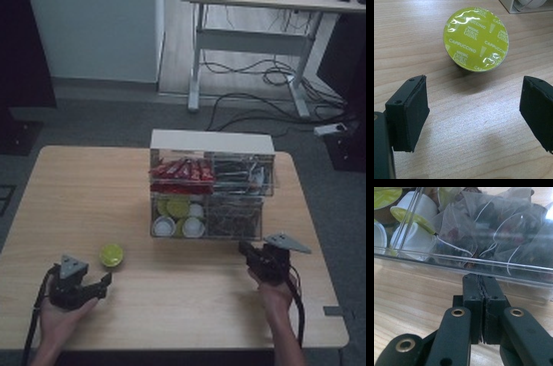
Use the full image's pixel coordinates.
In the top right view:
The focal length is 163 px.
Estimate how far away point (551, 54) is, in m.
0.182
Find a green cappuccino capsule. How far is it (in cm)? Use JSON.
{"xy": [476, 38], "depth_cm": 12.5}
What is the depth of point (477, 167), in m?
0.109
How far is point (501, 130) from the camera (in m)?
0.126
